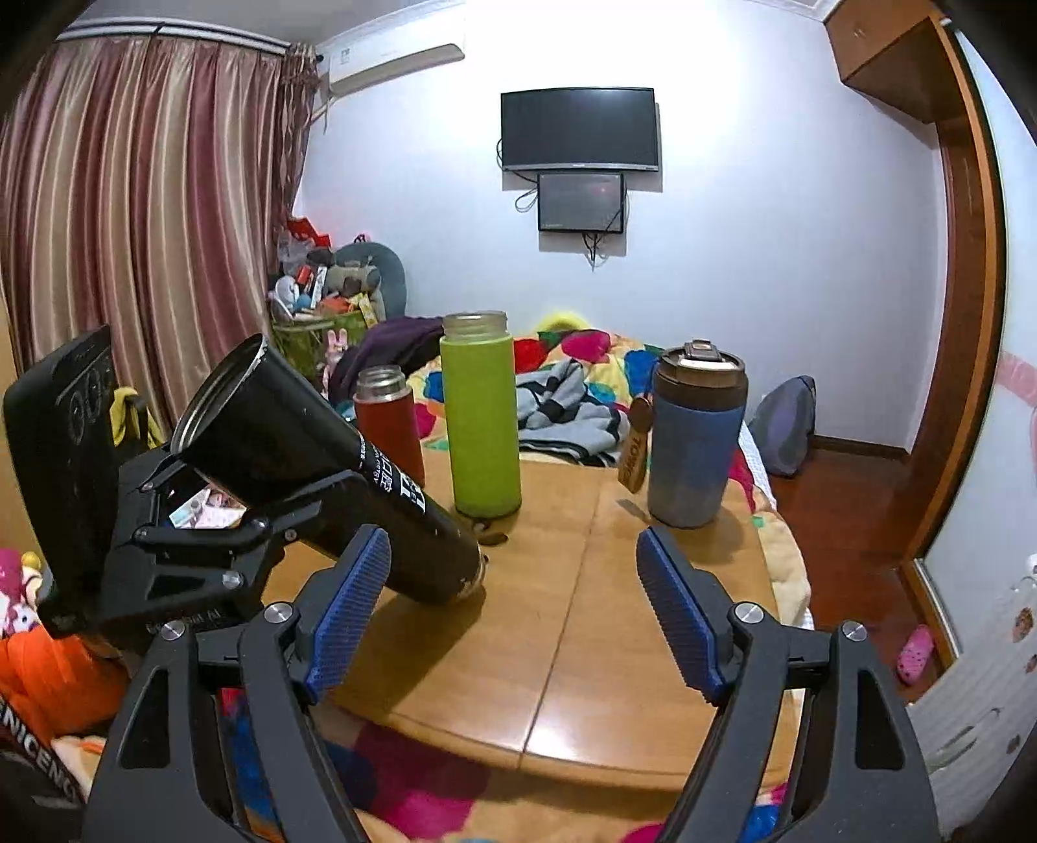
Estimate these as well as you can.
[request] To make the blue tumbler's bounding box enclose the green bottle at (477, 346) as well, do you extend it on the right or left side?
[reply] left
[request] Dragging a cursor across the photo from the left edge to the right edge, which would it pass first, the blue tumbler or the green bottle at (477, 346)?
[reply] the green bottle
